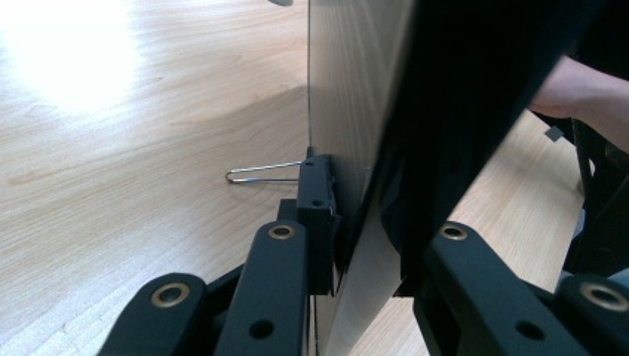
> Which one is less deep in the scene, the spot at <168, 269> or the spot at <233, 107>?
the spot at <168, 269>
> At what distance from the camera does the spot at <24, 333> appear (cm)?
17.6 cm
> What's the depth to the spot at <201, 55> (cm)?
35.3 cm
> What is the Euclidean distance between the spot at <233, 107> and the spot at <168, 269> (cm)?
17.2 cm
